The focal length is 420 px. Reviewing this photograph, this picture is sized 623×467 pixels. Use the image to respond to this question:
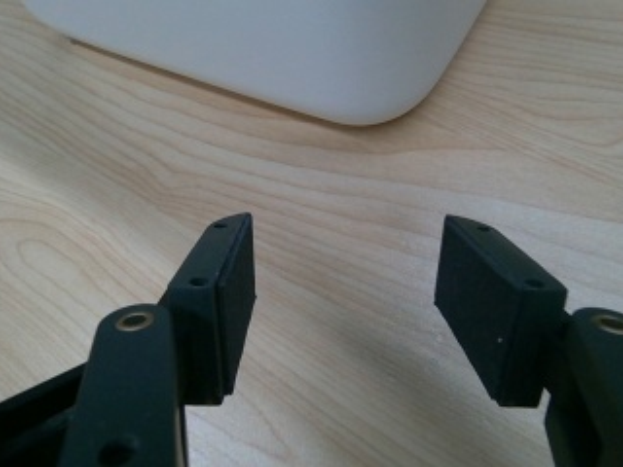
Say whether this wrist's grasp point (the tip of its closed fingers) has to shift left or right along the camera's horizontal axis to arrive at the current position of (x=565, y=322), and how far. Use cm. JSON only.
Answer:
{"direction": "right", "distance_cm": 3.5}

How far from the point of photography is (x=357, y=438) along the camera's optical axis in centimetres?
12.8

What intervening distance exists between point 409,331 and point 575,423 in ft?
0.242

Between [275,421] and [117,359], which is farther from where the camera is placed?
[275,421]

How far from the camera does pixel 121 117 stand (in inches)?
8.48

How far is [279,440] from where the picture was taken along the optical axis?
132 mm

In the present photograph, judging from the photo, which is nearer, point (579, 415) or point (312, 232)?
point (579, 415)

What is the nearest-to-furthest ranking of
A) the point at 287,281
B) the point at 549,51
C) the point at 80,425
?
the point at 80,425 < the point at 287,281 < the point at 549,51

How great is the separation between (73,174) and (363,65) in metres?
0.150

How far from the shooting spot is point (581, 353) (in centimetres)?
6.6

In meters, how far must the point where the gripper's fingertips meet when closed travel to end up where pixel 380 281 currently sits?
0.041

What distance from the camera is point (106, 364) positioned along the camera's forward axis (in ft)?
0.197

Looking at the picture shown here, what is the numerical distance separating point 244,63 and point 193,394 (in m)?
0.128

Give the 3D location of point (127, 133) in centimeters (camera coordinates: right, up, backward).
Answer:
(-9.1, 5.0, -20.9)

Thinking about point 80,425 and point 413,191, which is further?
point 413,191

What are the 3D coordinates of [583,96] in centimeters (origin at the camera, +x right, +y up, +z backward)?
(10.9, 5.5, -16.9)

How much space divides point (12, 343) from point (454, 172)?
0.615 feet

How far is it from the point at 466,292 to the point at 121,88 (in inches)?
8.32

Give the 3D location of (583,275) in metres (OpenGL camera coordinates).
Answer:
(0.089, -0.014, -0.137)

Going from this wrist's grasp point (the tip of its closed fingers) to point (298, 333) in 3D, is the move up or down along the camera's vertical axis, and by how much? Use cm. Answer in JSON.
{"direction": "down", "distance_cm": 2.6}

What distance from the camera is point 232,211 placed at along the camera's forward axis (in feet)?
0.575

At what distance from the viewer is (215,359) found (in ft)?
0.253

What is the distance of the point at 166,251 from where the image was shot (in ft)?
0.567

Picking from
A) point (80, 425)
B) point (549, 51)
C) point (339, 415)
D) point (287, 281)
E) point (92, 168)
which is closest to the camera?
point (80, 425)

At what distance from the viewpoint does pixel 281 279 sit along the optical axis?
0.516ft

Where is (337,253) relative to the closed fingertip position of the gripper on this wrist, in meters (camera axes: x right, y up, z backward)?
(0.001, 0.001, -0.045)

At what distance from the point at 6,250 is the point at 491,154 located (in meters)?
0.213
